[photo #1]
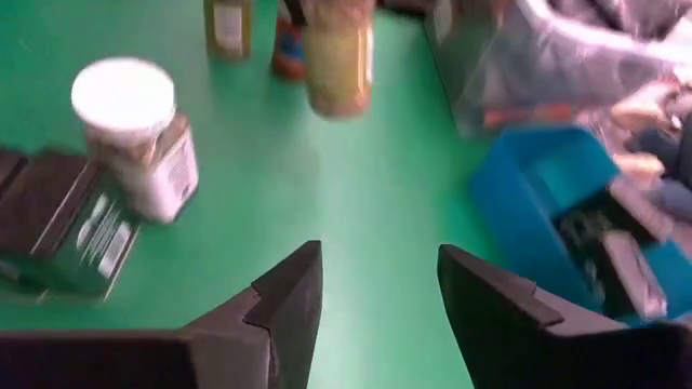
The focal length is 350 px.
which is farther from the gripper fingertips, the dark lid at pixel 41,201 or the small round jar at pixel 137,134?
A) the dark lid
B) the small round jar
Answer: A
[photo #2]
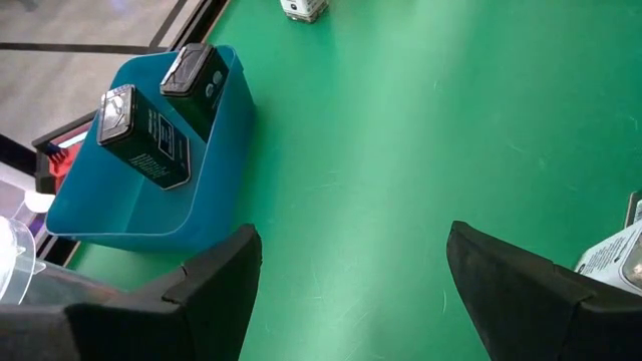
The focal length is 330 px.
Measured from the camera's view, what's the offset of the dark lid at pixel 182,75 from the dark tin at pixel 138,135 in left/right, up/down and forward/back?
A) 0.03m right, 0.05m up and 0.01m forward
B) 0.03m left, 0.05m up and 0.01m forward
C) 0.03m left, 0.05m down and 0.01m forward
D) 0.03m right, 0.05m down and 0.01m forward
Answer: A
